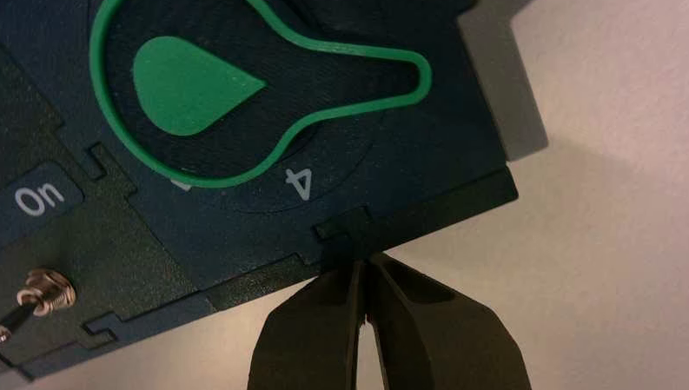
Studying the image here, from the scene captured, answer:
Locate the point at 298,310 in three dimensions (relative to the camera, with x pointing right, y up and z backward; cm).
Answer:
(-1.1, -2.7, -8.4)

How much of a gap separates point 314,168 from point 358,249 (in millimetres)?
30

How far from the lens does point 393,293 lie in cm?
9.5

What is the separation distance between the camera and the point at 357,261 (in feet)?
0.384

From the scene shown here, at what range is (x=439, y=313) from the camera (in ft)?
0.270

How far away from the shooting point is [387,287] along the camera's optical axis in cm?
10.1

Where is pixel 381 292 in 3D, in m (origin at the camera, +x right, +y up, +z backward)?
(0.011, -0.028, -0.106)

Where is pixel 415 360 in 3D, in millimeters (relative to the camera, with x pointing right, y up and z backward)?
(14, -34, -75)

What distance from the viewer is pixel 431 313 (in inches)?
3.25

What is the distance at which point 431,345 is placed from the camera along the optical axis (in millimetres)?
71

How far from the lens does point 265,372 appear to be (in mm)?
69

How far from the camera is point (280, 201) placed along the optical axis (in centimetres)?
10.9

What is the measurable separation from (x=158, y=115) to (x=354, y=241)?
0.066 metres

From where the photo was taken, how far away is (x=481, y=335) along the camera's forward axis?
73mm
